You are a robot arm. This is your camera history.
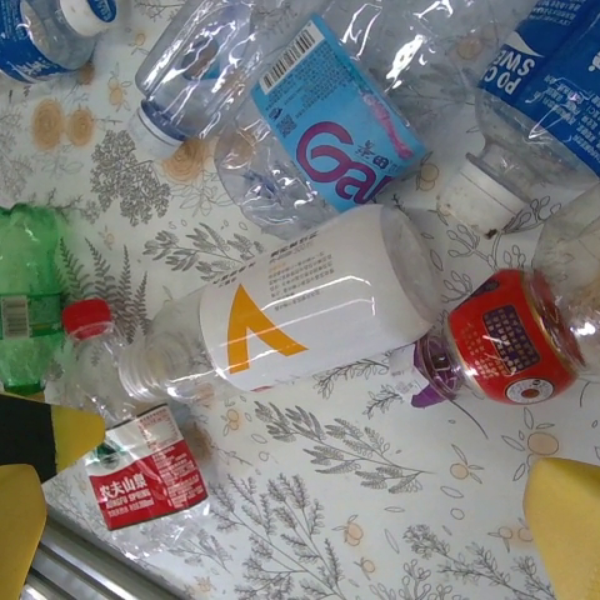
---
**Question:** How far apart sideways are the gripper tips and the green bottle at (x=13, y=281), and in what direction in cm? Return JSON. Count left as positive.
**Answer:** {"left_cm": 19.8}

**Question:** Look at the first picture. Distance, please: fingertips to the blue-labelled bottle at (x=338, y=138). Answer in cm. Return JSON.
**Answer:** {"estimate_cm": 16.6}

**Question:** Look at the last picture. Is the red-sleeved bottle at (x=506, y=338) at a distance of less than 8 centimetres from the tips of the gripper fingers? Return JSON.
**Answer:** {"estimate": false}

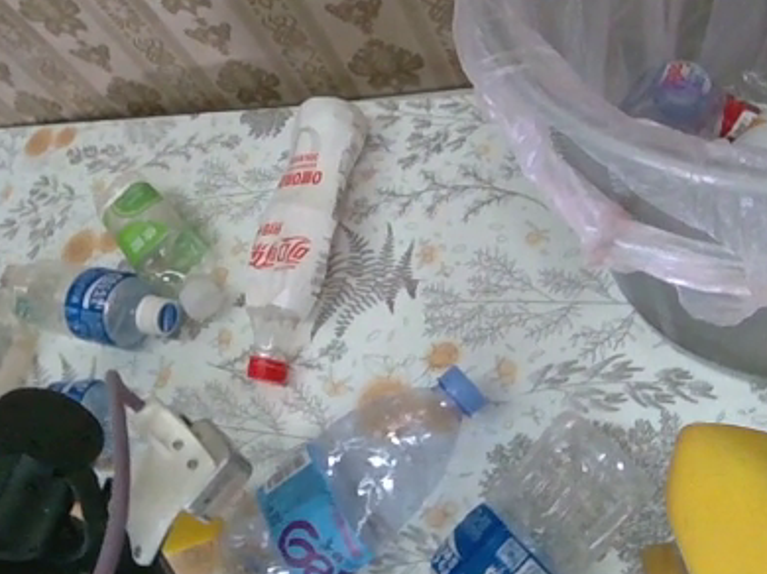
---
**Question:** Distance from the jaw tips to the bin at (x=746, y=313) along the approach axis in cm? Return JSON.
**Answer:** {"estimate_cm": 16.7}

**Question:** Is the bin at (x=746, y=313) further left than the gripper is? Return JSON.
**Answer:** {"estimate": false}

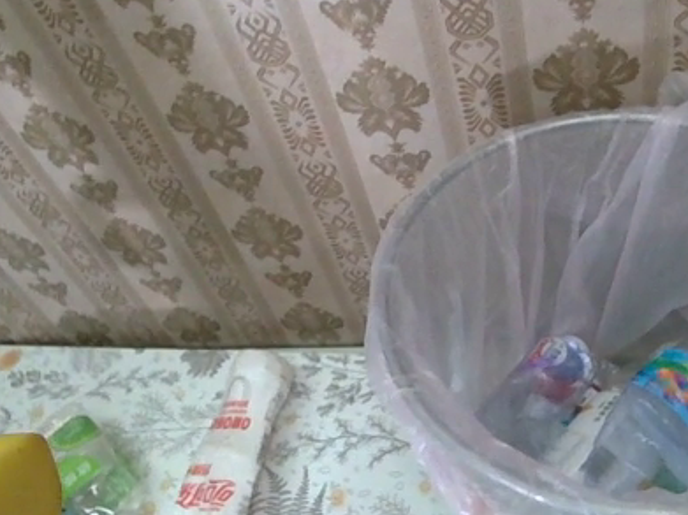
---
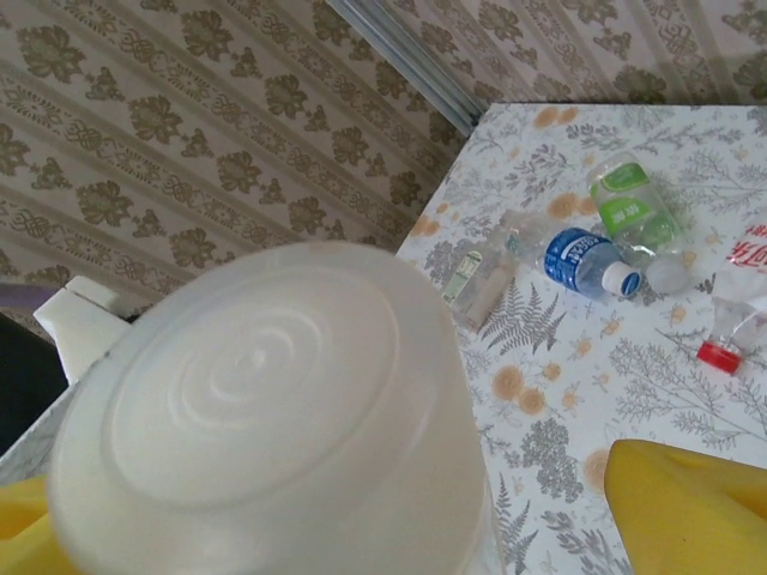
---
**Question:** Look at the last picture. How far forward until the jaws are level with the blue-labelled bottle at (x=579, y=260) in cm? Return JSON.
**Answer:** {"estimate_cm": 36.9}

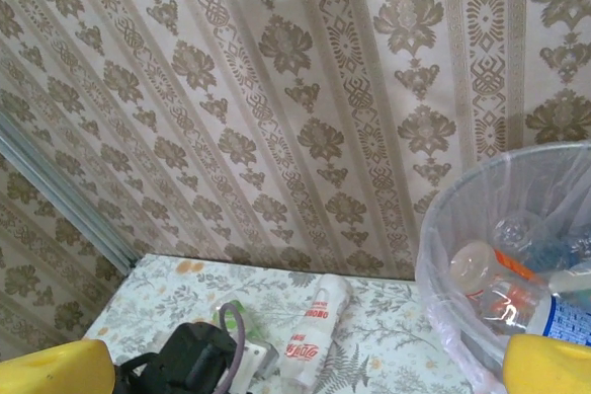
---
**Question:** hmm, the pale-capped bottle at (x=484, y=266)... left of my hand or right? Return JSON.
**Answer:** {"estimate": "right"}

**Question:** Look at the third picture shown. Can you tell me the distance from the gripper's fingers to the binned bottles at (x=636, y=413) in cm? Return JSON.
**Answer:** {"estimate_cm": 41.0}

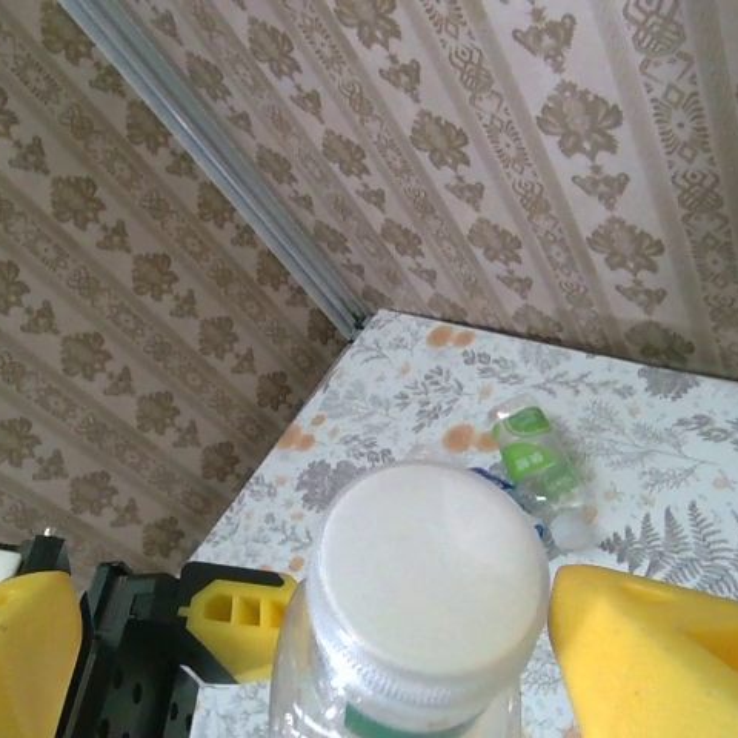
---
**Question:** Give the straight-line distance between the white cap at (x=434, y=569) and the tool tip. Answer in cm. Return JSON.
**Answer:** {"estimate_cm": 1.9}

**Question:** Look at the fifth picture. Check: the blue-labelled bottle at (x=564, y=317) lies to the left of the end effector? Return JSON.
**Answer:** {"estimate": false}

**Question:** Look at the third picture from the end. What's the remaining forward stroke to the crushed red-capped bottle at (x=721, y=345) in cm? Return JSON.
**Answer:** {"estimate_cm": 25.5}

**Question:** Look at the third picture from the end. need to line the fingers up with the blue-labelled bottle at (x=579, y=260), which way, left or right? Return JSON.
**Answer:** {"estimate": "right"}

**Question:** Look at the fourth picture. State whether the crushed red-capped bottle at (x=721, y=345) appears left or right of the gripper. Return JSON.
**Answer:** {"estimate": "right"}

